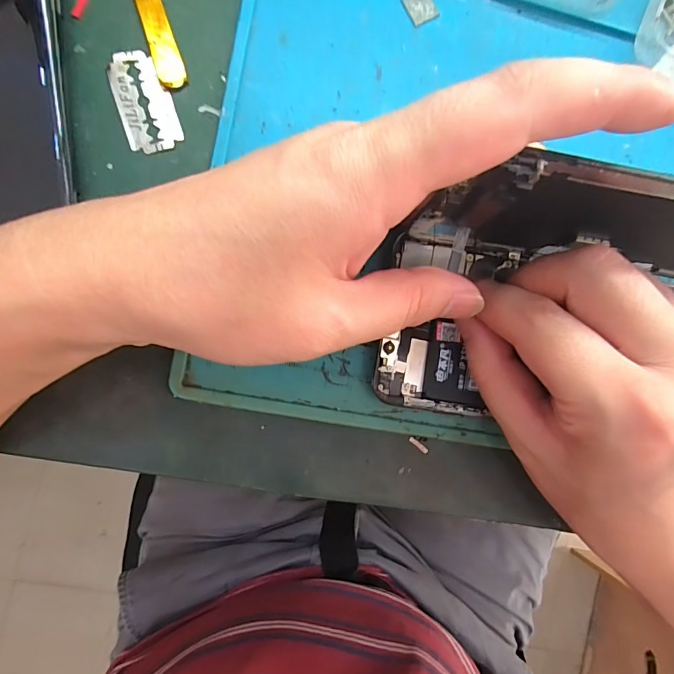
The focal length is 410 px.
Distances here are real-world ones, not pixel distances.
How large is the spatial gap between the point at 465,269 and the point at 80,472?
1016mm

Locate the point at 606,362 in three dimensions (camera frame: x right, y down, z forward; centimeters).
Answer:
(8.2, 0.8, 12.2)

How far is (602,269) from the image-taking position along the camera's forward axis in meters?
0.128

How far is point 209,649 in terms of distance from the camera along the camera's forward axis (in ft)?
0.915

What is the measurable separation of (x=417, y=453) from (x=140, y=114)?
189mm

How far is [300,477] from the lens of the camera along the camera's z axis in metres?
0.181

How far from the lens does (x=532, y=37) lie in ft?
0.651

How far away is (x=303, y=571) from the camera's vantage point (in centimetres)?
34.7

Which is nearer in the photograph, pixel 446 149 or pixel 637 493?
pixel 446 149

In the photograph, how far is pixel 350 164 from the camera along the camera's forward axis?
0.325 ft

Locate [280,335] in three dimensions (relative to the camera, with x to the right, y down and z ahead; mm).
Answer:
(-15, 0, 116)

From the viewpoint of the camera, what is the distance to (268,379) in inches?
7.02

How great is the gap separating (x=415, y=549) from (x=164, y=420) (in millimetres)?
337

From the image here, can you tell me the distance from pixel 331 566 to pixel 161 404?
0.248 m

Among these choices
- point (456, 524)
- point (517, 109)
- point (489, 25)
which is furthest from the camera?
point (456, 524)

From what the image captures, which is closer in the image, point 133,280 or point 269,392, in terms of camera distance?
point 133,280

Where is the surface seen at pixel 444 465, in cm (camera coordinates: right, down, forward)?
(5.0, 6.0, 18.7)

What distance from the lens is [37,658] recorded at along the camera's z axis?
0.863 m

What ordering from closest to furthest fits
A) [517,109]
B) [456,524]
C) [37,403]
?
[517,109] → [37,403] → [456,524]

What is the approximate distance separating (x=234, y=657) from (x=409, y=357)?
23.7 cm

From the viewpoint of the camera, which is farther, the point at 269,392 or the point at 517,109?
the point at 269,392

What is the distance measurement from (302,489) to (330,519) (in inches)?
9.06

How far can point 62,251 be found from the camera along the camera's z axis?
0.357 feet
